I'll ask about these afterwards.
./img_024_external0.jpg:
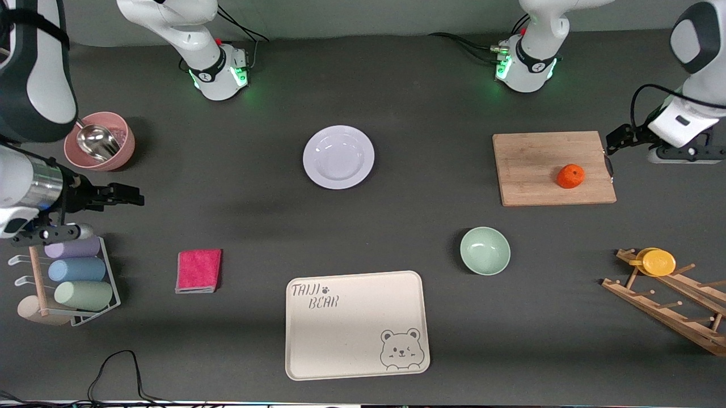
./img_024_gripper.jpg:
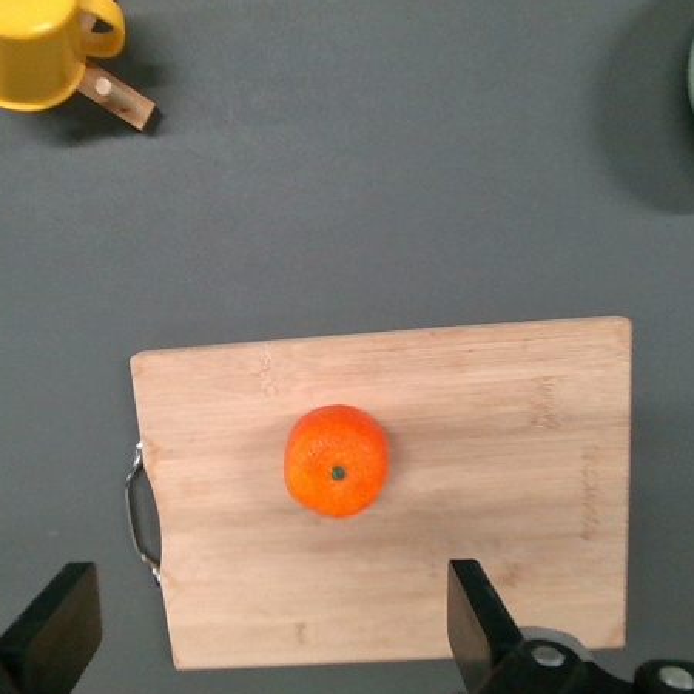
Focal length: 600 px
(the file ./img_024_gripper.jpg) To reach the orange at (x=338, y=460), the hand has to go right.
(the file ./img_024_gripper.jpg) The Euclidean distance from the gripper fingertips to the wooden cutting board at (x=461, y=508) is 273 mm.
